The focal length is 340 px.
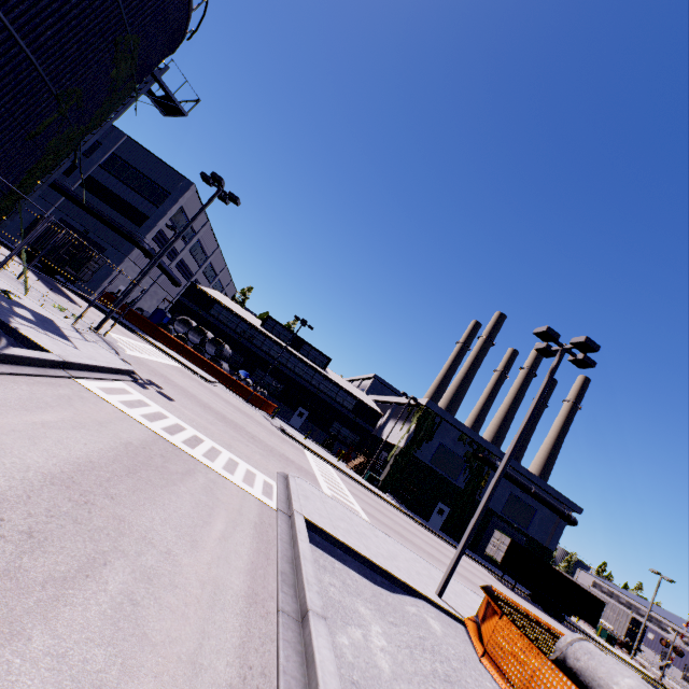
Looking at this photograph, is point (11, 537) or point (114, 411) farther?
point (114, 411)

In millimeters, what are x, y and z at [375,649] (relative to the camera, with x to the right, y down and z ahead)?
(581, 5776, 6520)

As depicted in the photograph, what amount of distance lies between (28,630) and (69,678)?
540 mm

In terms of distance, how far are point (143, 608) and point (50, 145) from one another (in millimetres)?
14305

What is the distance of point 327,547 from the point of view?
10.2m

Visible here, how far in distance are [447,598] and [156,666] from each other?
11191 mm

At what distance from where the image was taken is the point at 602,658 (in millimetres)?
7609

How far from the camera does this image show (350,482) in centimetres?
2764

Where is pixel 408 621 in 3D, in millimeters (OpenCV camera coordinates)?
(1537, 6651, 8266)

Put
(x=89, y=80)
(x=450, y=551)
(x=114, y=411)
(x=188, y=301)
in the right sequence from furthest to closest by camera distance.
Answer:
1. (x=188, y=301)
2. (x=450, y=551)
3. (x=89, y=80)
4. (x=114, y=411)

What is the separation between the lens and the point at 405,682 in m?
6.14

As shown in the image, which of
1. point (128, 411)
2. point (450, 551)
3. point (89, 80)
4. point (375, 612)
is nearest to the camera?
point (375, 612)

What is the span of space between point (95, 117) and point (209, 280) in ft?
151

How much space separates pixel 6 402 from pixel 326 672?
6.62 m

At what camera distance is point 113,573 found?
13.0 feet

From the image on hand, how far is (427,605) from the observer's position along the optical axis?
996 cm

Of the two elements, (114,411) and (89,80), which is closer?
(114,411)

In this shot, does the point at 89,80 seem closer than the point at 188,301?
Yes

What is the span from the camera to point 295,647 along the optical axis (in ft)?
15.3

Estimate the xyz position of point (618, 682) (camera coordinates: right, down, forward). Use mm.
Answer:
(5595, 6892, 7035)

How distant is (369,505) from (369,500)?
2778 mm

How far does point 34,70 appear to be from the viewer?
9.16m

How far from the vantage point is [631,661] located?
3584 cm
